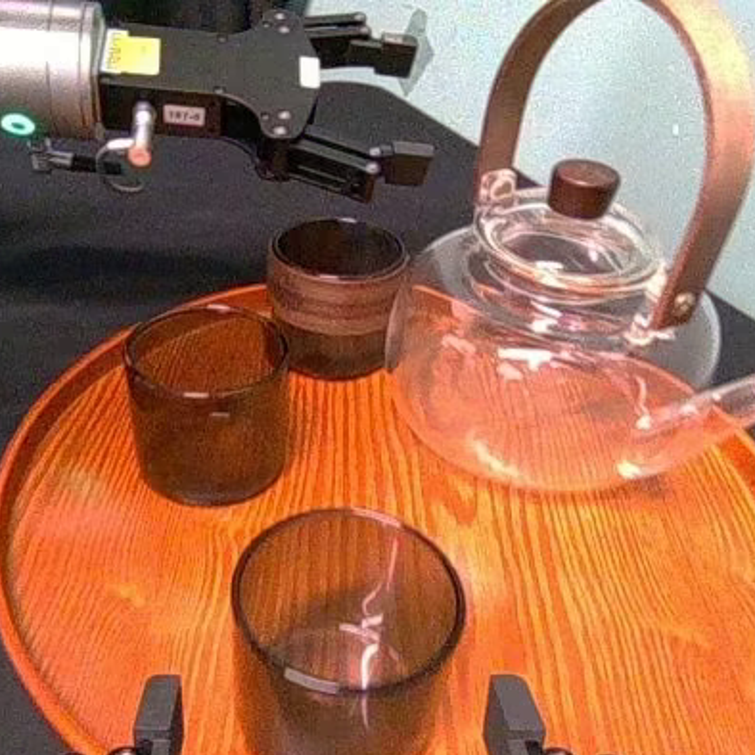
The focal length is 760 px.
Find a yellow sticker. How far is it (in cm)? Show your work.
Pixel: (127, 52)
Edge pixels: (104, 51), (160, 54)
Apparent size = √((160 − 104)² + (54 − 51)²) = 56 px
Actual size ≈ 2.5 cm
Depth = focal length × actual size ÷ apparent size = 760 × 2.5 ÷ 56 = 33.9 cm
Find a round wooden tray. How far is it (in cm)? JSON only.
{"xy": [660, 608], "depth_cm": 28.7}
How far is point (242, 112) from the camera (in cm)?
34.3
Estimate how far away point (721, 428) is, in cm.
27.0
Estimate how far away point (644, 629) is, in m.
0.279
